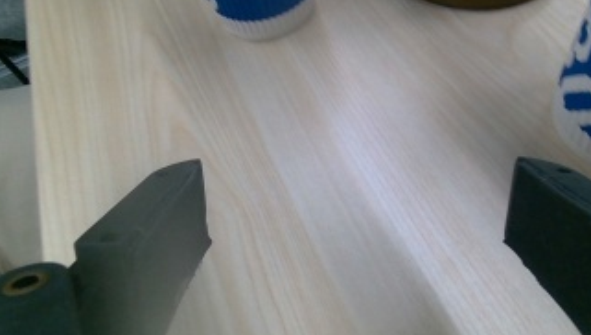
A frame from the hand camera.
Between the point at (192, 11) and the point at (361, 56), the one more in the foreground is the point at (361, 56).
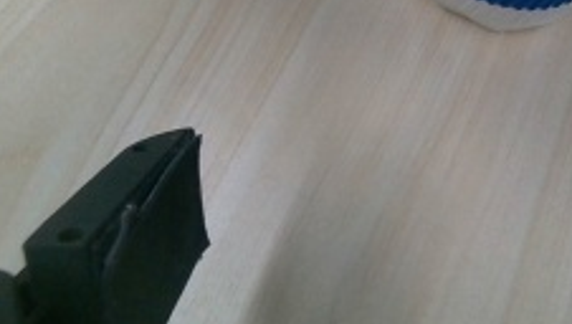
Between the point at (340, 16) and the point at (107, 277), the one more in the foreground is the point at (107, 277).
